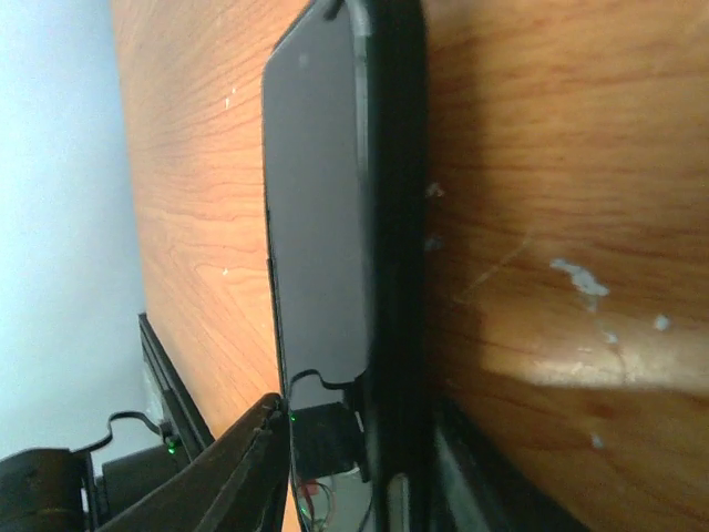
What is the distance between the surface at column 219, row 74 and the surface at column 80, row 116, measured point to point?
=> 0.433 meters.
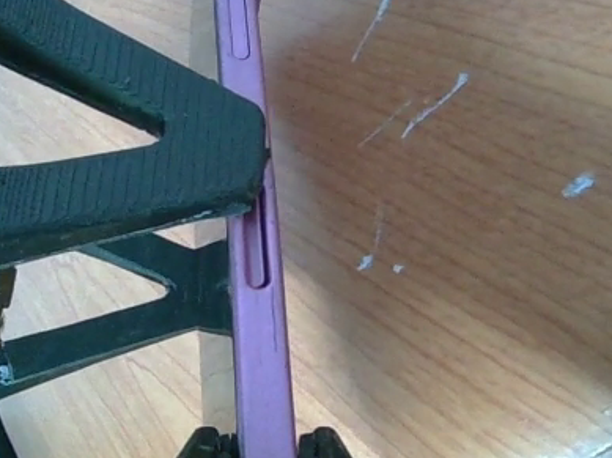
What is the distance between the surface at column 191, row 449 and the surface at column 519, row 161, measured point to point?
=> 0.087 meters.
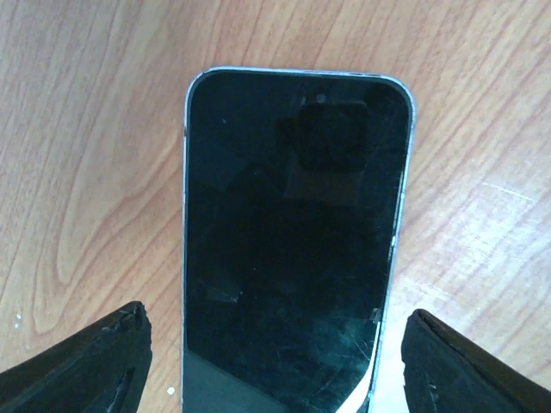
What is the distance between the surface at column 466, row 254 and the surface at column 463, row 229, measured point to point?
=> 0.009 meters.
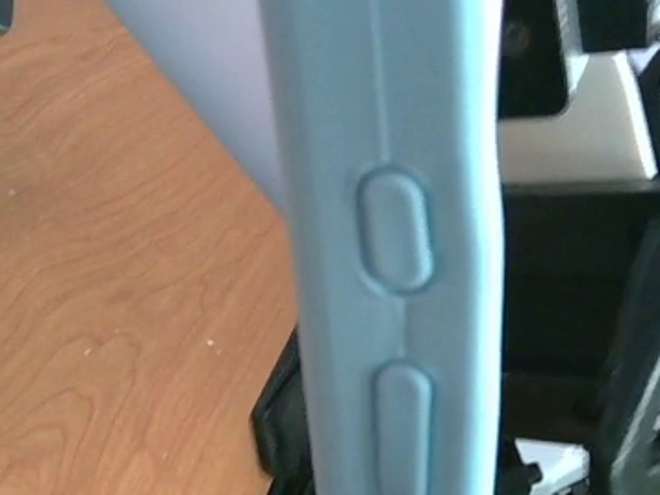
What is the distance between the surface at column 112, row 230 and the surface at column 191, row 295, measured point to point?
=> 0.073 meters.
